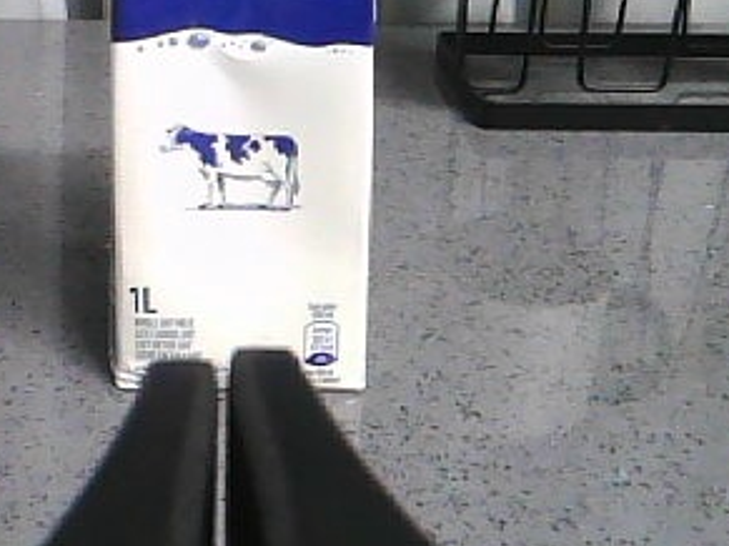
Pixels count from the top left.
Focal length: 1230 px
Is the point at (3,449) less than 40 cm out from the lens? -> Yep.
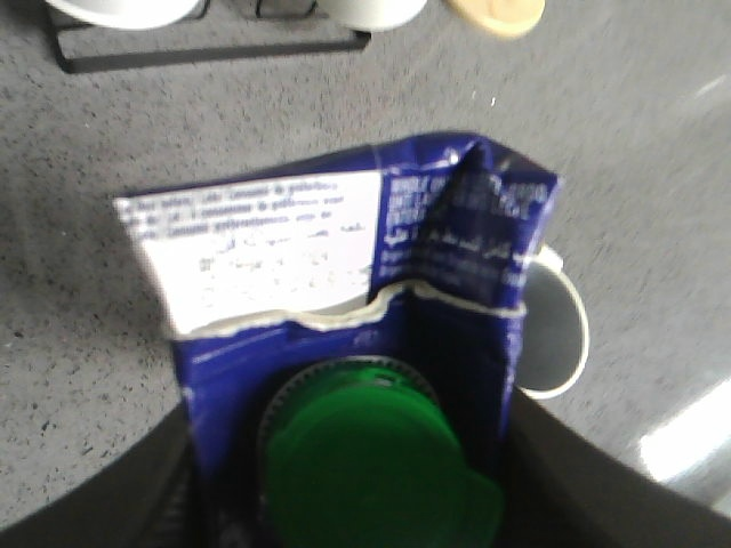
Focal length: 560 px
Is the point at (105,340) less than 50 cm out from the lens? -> Yep.
